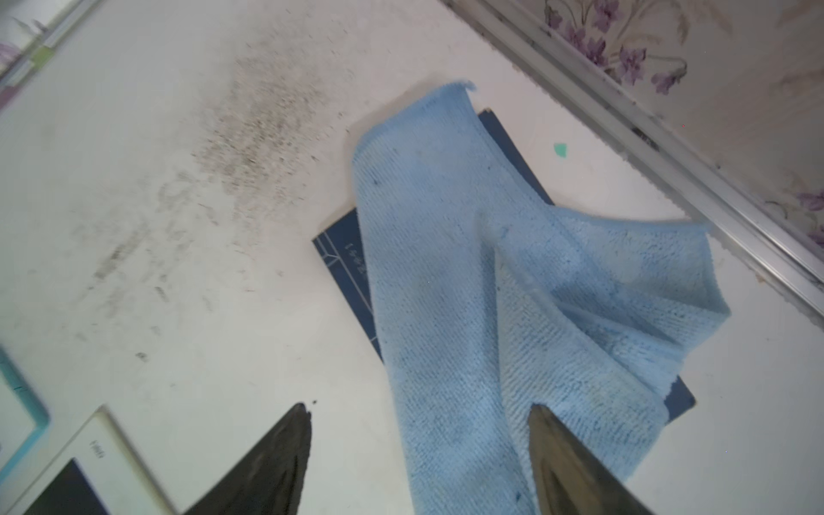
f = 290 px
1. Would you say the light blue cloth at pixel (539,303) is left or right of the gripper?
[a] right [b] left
a
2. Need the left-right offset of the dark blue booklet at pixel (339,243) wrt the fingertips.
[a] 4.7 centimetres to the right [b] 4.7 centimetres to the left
b
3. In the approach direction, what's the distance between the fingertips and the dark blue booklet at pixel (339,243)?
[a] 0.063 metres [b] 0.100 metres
b
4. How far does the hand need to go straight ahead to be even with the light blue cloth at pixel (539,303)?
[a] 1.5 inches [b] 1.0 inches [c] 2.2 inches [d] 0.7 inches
c
